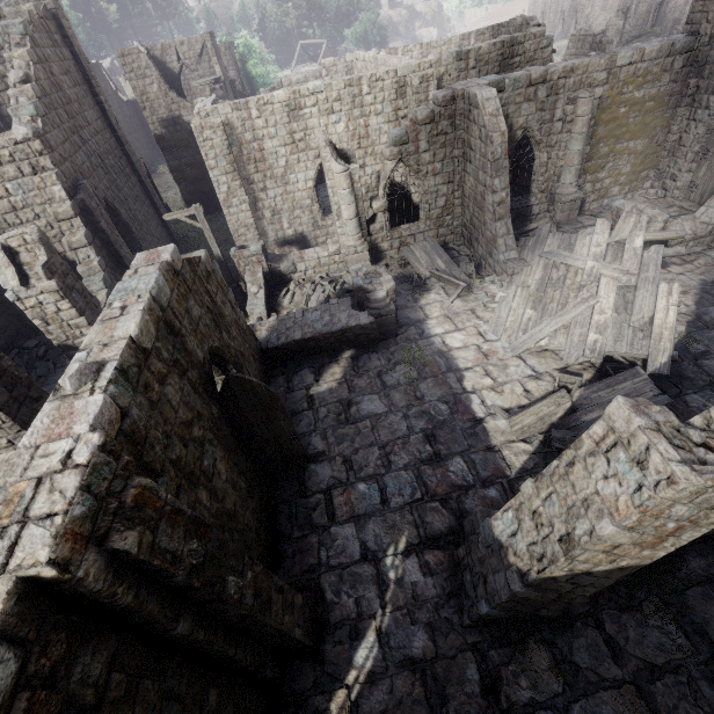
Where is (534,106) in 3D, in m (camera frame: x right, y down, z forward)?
(7.06, -9.93, 14.72)

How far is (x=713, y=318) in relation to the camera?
1152 centimetres

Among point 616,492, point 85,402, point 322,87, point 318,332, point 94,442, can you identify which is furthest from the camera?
point 322,87

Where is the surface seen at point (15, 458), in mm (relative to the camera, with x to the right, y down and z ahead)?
(-3294, 983, 3604)

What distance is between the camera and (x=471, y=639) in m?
6.72

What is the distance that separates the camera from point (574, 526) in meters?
5.21

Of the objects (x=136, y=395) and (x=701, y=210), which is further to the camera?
(x=701, y=210)

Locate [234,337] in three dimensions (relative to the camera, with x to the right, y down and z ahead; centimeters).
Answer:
(-326, -50, 994)

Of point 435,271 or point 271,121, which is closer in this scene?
point 435,271

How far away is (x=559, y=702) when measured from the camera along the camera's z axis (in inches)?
234

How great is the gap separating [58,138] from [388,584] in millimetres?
19200

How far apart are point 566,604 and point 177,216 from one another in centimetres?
1680

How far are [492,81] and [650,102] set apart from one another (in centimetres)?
740

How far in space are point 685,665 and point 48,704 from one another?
8760 millimetres

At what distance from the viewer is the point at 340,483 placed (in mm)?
9480

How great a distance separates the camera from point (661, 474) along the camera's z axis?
4304 mm

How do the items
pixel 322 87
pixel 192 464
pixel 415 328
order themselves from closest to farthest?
pixel 192 464 → pixel 415 328 → pixel 322 87

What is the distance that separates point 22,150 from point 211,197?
18.3m

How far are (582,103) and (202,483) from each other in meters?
18.6

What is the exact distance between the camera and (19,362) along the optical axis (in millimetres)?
15003

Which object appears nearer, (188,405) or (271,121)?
(188,405)

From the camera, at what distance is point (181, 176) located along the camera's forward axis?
29.1 metres

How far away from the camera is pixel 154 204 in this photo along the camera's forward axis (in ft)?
76.2
